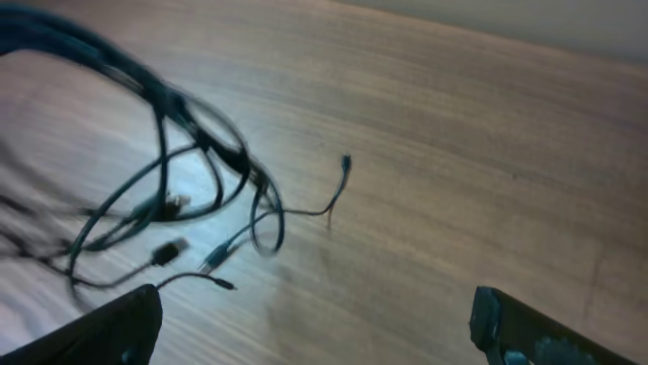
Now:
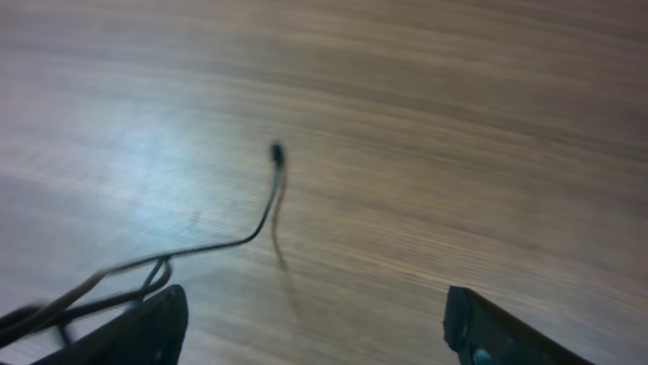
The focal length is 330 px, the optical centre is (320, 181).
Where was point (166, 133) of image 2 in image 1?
[254, 138]
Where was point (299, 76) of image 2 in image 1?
[349, 113]
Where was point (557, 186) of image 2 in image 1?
[522, 208]
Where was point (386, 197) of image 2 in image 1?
[398, 199]
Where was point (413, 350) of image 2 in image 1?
[403, 301]
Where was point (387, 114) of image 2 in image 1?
[406, 145]
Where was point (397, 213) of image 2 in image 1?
[404, 210]
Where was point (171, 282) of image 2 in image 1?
[245, 233]
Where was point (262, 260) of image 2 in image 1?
[308, 227]
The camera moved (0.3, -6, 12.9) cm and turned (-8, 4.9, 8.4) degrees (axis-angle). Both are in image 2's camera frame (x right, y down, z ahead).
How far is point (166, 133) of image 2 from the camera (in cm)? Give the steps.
Same point in image 1: (254, 138)
Lens distortion: small
With the camera's turn undone = (254, 138) rotated by (8, -4.9, -8.4) degrees = (213, 101)
Shift in x = 213 - 166 = 47 px
Pixels from centre = 213 - 320 = -107 px
Depth = (focal length * move right - pixels from centre * move ahead) / shift = (330 * 0.3 - (-107) * 12.9) / 47 = (99 - (-1380.3)) / 47 = 1479.3 / 47 = 31.5 cm
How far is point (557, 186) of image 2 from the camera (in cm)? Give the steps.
Same point in image 1: (522, 208)
Lens distortion: small
With the camera's turn undone = (522, 208) rotated by (8, -4.9, -8.4) degrees = (484, 135)
Shift in x = 484 - 557 = -73 px
Pixels from centre = 484 - 320 = 164 px
Depth = (focal length * move right - pixels from centre * move ahead) / shift = (330 * 0.3 - 164 * 12.9) / (-73) = (99 - 2115.6) / (-73) = -2016.6 / (-73) = 27.6 cm
